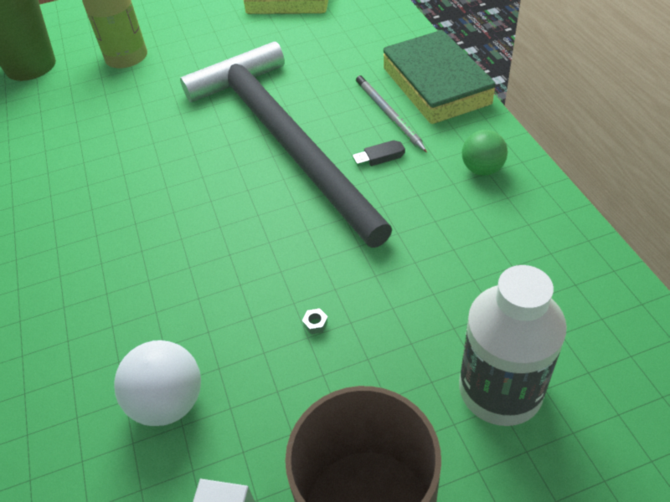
how far behind the nut at pixel (312, 316), depth-wise, is the USB stick at pixel (380, 153)? -> 0.108 meters
What margin of depth does the hammer at pixel (289, 135) have over the point at (450, 269)? -> 0.085 meters
How far away from the viewer does the ball at pixel (157, 383) sit? -> 0.426 meters
How much distance separates the camera from the point at (203, 463)? -> 0.444 meters
